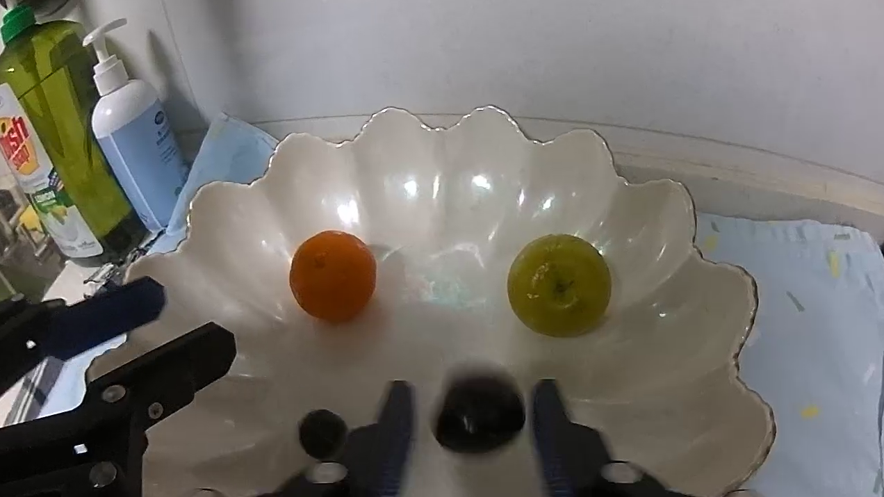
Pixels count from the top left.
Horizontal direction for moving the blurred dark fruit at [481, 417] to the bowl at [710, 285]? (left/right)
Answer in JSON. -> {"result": "right"}
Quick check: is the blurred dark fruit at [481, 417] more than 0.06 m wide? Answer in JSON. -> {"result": false}
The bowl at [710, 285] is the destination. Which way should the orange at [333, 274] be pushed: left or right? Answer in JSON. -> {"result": "right"}
